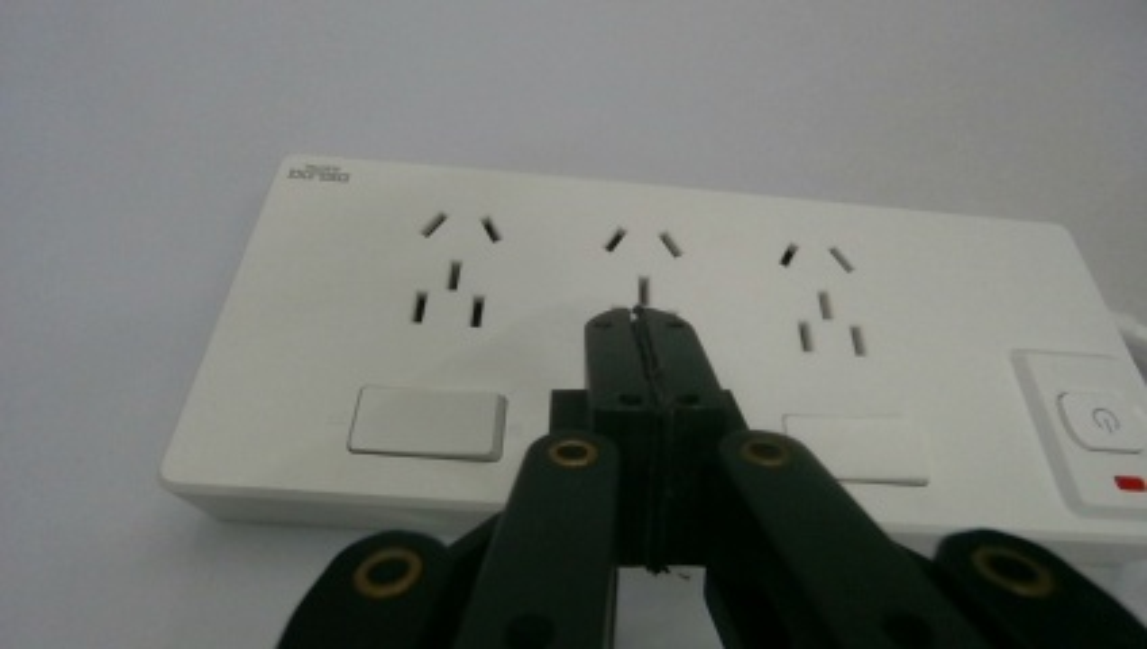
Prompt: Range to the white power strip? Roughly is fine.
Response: About 12 centimeters

